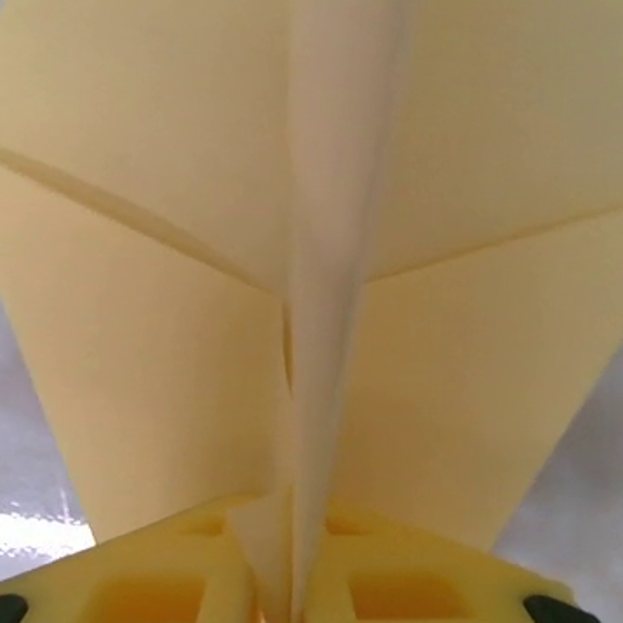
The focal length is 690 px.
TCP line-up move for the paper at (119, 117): left by 2 cm, up by 5 cm
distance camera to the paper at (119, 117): 9 cm
